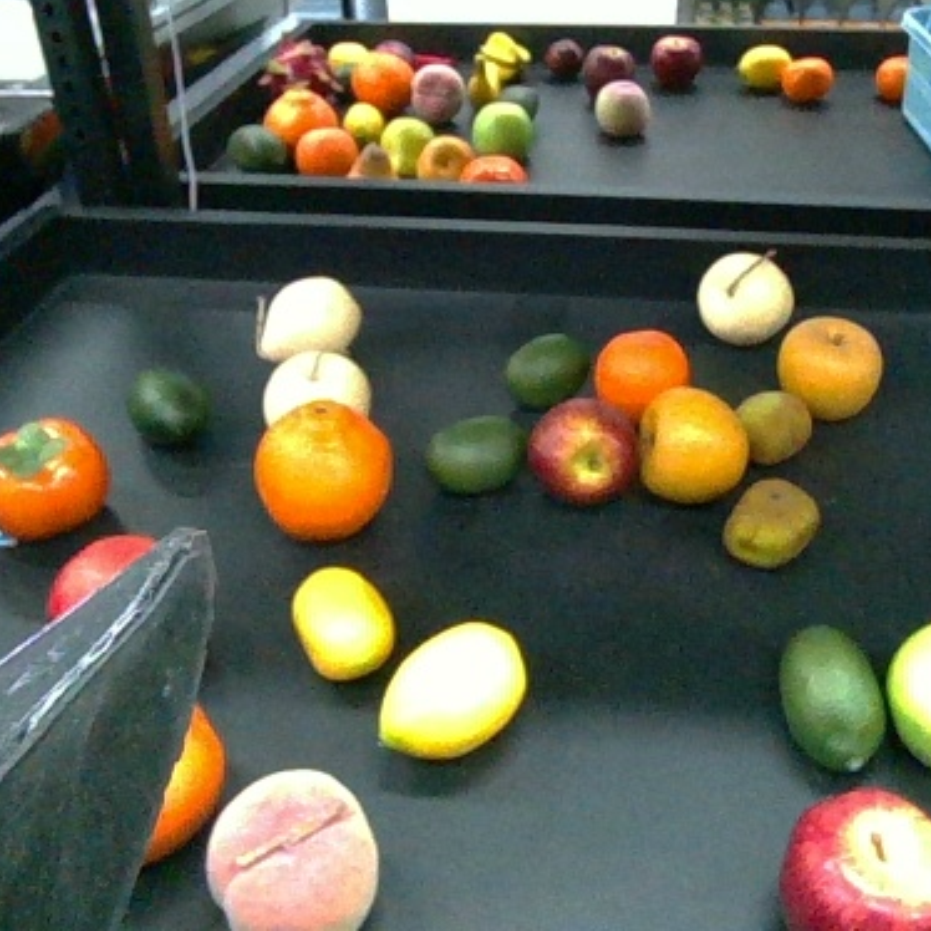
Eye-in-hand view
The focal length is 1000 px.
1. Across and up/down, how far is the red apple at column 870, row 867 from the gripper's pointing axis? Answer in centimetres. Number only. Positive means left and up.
[-14, -36]
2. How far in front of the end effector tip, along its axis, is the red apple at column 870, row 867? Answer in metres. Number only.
0.19
